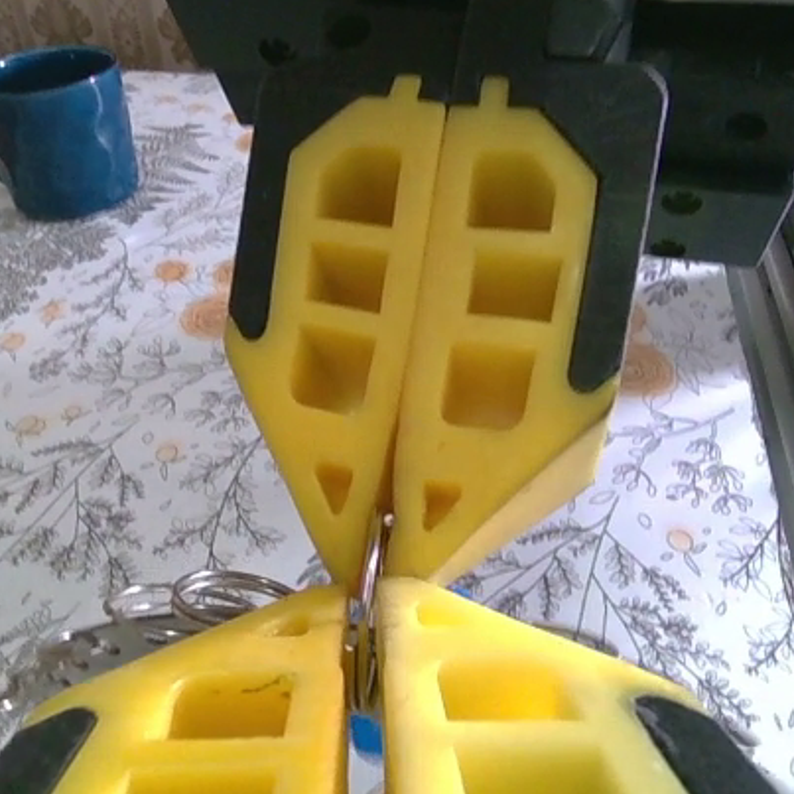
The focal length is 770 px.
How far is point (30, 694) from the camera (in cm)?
23.9
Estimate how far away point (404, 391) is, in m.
0.095
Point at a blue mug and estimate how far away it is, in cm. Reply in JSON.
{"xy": [52, 109], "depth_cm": 43.3}
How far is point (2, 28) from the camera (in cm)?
78.5
